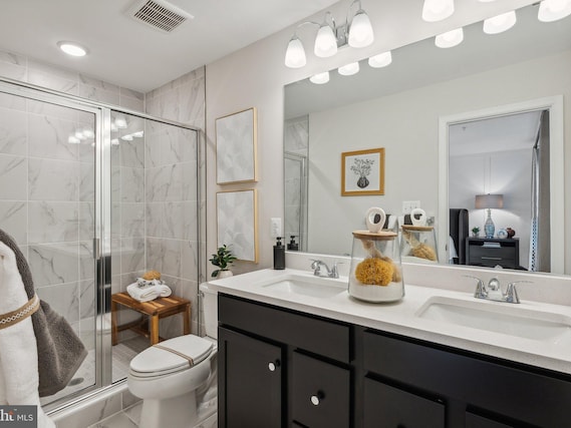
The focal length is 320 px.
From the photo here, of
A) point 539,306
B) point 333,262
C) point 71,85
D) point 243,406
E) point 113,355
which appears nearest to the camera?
point 539,306

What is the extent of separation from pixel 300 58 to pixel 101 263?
5.56 feet

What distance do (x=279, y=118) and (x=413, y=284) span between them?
3.96 feet

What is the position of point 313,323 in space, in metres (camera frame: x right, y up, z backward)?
(0.10, -0.39, -1.14)

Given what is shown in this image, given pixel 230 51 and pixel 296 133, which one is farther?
pixel 230 51

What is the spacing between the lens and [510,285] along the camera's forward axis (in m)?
1.15

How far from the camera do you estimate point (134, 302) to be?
2190mm

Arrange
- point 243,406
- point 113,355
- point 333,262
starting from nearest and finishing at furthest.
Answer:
point 243,406 < point 333,262 < point 113,355

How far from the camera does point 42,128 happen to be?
186 cm

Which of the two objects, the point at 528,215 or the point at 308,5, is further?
the point at 308,5

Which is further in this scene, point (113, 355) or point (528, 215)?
point (113, 355)

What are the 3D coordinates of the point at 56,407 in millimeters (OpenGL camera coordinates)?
(-1246, -1055, -1748)

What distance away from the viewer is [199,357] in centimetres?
175

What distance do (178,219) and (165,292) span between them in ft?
1.82

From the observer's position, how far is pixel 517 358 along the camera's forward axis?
0.78 m

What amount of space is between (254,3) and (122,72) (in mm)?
1378

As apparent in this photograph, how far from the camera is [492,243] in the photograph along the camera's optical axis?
1271 millimetres

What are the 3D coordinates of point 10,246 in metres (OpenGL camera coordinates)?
(-0.54, -0.06, -0.63)

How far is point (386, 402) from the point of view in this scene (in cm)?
97

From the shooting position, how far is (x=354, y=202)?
1.64m

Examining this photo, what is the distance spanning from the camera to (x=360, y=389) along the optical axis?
3.42 feet

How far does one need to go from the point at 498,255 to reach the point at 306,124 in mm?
1143

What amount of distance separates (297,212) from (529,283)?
3.68 ft
